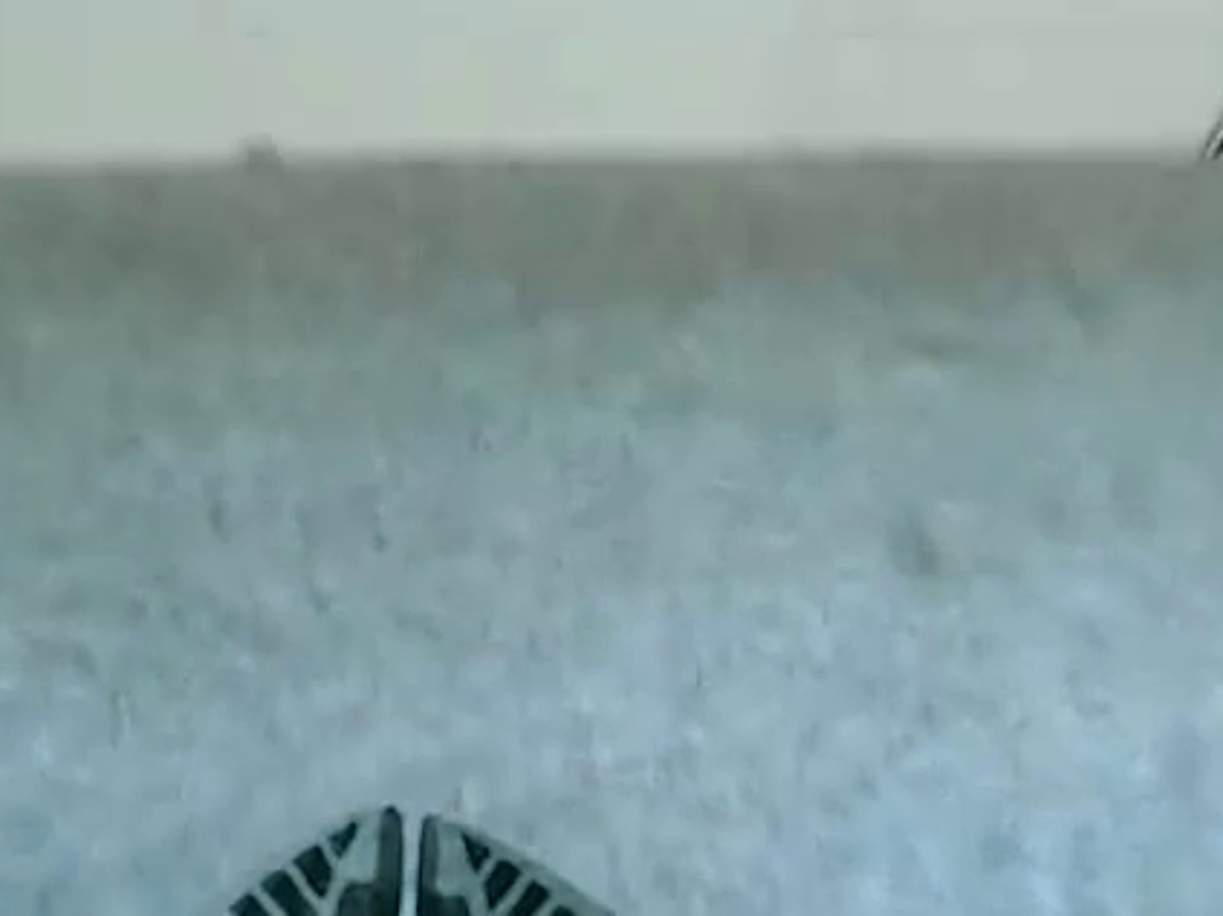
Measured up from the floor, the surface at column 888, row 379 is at 0 in.
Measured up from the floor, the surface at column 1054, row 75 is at 1 in.
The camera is 10 in above the floor.
